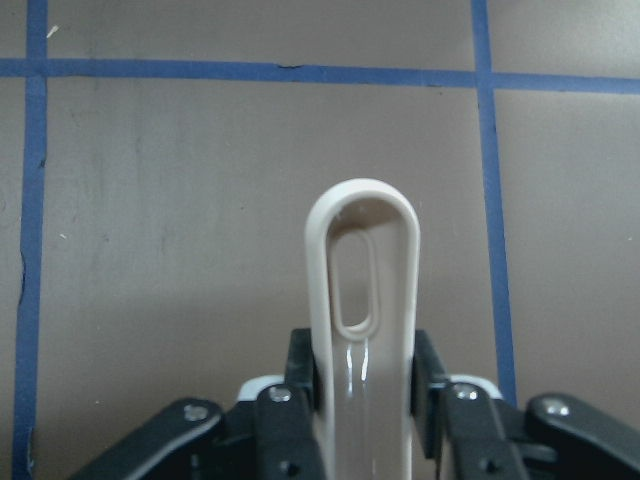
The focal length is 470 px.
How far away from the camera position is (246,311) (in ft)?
0.767

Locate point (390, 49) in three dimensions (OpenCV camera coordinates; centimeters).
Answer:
(3.5, -10.5, 26.0)

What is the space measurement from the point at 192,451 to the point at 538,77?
0.267 metres

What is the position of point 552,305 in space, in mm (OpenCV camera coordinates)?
(122, 36, 254)

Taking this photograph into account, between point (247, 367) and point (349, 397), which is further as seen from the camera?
point (247, 367)

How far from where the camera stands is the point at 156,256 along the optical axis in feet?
0.760

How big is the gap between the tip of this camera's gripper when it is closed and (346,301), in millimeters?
77

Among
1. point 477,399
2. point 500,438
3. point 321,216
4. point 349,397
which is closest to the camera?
point 500,438

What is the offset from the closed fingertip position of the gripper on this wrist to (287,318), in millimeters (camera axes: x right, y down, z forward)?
(-32, 2, 77)

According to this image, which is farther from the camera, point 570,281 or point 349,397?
point 570,281

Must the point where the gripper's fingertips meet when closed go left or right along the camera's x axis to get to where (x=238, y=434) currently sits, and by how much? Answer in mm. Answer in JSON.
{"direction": "left", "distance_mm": 31}

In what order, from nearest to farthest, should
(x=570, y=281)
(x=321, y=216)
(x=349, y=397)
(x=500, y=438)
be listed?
(x=500, y=438), (x=321, y=216), (x=349, y=397), (x=570, y=281)

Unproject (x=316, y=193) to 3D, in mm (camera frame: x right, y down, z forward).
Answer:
(-6, -24, 245)

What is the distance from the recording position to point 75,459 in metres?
0.216

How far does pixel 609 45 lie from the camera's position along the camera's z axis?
278 mm

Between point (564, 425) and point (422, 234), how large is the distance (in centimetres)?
15.8

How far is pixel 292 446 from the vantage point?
0.270 feet

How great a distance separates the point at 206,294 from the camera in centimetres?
23.2

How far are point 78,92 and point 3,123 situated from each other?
3.9 centimetres

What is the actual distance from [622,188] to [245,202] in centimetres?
21.3

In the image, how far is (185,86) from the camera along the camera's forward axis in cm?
24.4

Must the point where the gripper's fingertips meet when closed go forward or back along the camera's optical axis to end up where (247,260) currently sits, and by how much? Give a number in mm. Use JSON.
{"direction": "forward", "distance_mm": 78}

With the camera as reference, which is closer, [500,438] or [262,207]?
[500,438]

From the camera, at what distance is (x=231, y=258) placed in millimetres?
236

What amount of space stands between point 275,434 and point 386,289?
0.215ft

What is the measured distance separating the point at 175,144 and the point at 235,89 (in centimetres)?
4.3

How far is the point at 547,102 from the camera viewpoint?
0.880 ft
